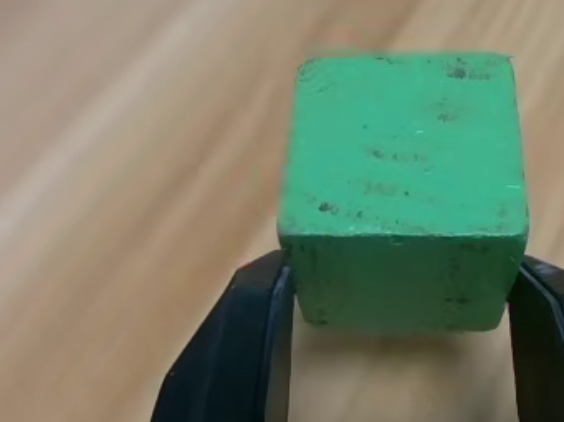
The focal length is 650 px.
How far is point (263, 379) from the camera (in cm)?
8.4
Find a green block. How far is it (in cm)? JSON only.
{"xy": [402, 202], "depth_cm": 10.3}
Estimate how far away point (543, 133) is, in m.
0.200
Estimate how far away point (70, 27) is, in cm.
27.6
